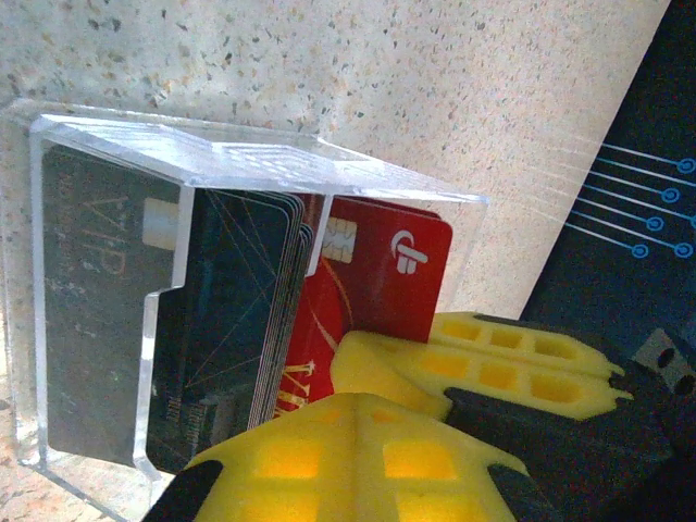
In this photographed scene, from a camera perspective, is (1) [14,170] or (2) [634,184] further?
(2) [634,184]

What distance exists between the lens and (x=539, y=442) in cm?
7.8

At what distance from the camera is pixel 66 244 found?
0.313 feet

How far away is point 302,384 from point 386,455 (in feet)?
0.176

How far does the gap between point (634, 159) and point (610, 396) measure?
0.557 m

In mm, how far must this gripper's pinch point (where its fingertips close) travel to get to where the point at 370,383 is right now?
10

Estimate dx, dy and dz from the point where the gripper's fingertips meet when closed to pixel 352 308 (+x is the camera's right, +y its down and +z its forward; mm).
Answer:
(0, -22, 19)

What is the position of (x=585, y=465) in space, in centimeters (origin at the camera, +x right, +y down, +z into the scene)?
(4.3, 3.7, 7.5)

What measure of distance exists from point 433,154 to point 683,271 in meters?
0.462

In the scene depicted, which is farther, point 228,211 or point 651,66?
point 651,66

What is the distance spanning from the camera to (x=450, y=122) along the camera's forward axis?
22.8cm

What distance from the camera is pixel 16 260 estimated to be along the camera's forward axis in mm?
103

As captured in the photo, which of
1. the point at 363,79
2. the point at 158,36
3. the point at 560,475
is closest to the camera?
the point at 560,475

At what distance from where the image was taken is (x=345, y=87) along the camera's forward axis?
16.0 centimetres

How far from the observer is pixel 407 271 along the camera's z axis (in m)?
0.105

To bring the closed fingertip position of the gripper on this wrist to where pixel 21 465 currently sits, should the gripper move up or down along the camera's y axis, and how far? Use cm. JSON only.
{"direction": "down", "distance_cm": 2.8}

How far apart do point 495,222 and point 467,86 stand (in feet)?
0.493

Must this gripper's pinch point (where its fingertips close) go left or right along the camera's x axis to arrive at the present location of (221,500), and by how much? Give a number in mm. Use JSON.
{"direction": "left", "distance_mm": 18}

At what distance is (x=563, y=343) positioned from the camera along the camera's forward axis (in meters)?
0.112

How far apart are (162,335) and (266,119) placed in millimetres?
78

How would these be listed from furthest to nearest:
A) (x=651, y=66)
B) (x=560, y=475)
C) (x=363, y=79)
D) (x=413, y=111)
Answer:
(x=651, y=66), (x=413, y=111), (x=363, y=79), (x=560, y=475)

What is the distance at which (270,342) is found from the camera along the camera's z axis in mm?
105

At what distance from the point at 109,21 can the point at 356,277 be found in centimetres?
8.3

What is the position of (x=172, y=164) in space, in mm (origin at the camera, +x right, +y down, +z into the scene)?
(-34, -18, 81)

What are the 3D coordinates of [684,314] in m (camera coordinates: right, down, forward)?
(0.412, 0.067, 0.512)

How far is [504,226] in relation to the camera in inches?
14.63

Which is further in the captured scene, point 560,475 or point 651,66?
point 651,66
